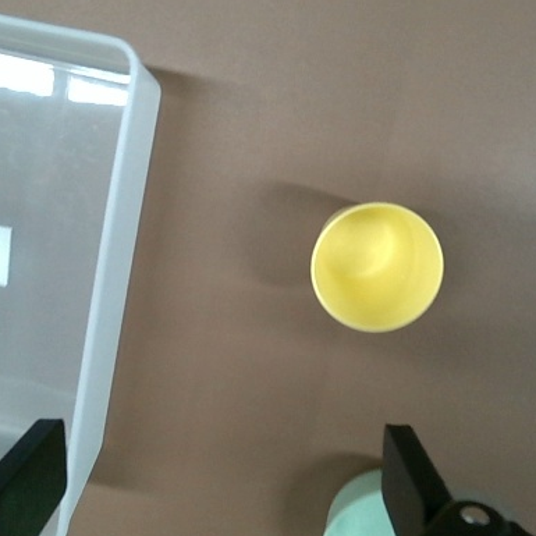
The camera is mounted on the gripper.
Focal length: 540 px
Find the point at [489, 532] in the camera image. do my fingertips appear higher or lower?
higher
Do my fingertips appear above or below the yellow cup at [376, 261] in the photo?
below
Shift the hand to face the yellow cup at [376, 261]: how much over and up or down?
right 9.6 cm, then up 3.3 cm
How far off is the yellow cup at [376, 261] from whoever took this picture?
approximately 39.6 cm
